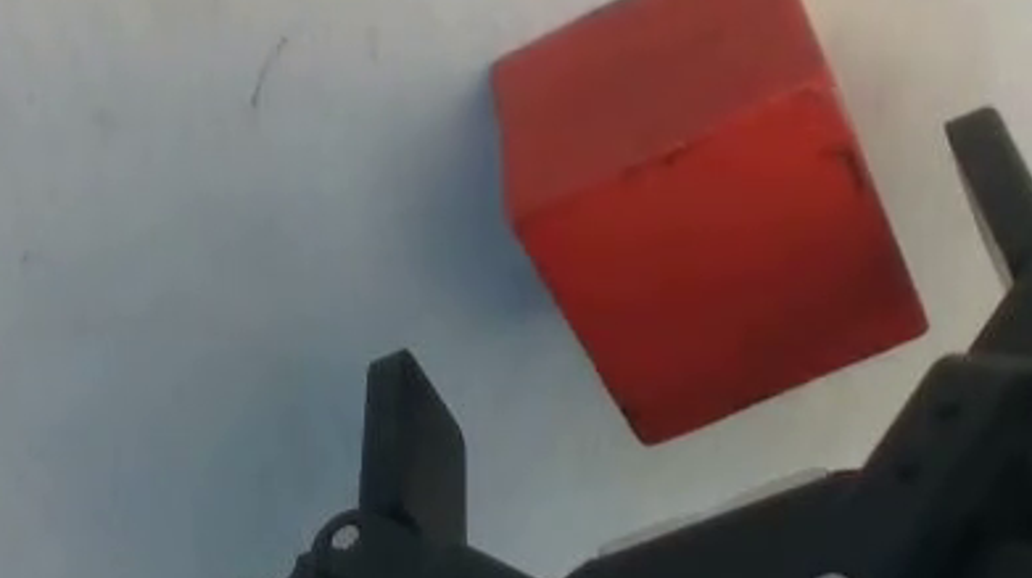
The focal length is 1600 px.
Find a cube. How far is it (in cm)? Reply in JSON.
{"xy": [708, 178], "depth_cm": 22.2}
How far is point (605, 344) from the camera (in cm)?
24.0
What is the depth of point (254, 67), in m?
0.264
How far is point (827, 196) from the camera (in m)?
0.225
